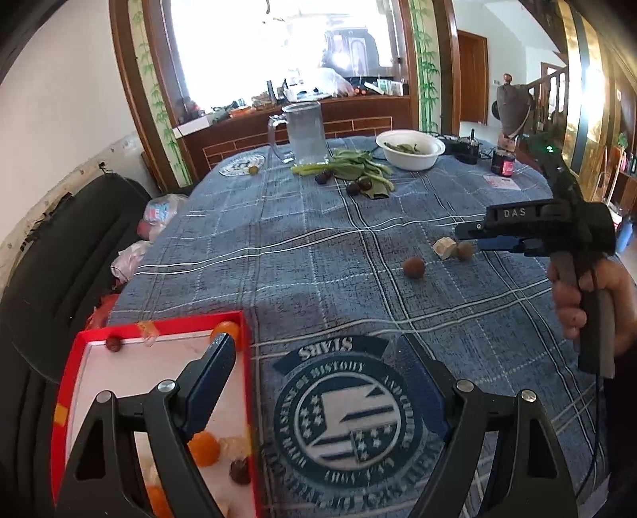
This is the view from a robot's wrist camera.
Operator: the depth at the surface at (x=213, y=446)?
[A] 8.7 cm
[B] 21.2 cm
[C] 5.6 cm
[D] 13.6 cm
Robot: [D] 13.6 cm
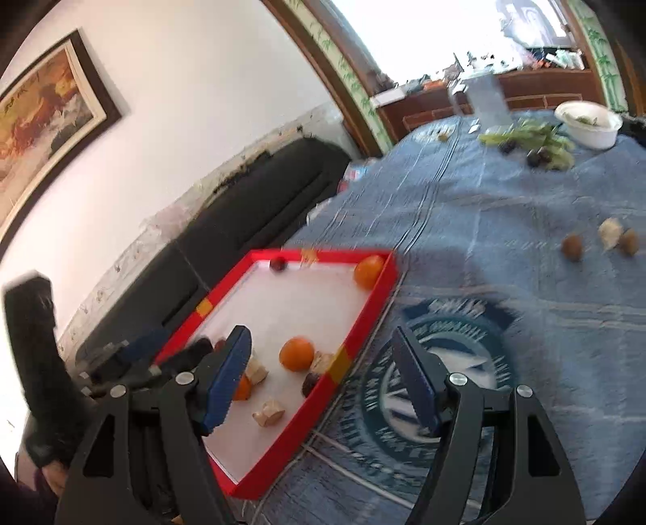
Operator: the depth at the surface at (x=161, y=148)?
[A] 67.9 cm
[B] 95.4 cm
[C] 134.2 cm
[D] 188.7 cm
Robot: [B] 95.4 cm
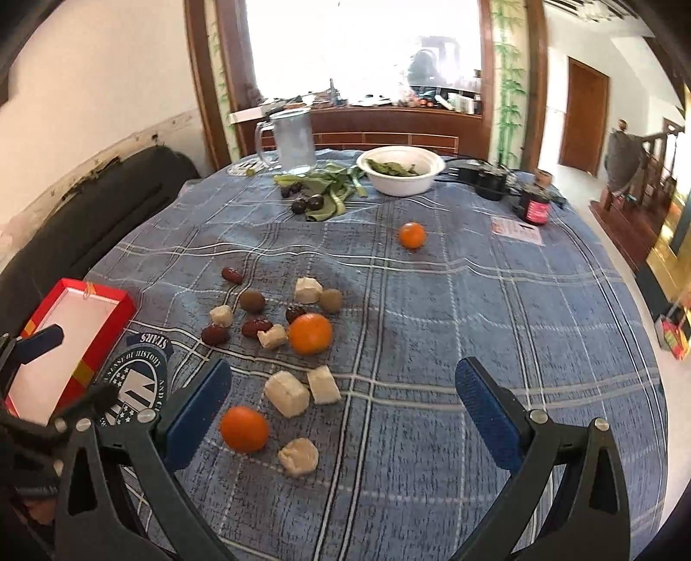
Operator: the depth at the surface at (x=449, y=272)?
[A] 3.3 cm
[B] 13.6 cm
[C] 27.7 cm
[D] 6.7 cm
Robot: [C] 27.7 cm
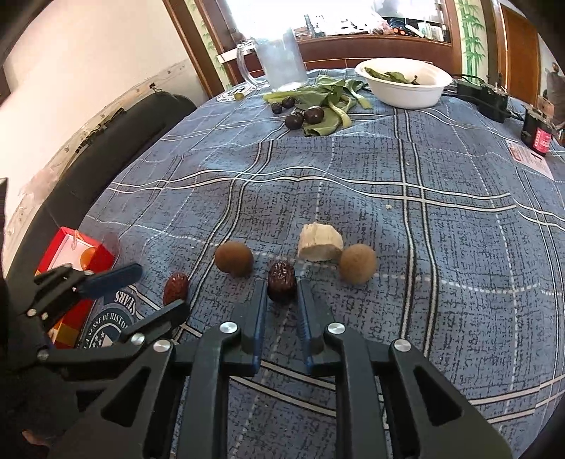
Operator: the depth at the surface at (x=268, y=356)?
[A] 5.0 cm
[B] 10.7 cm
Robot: [B] 10.7 cm
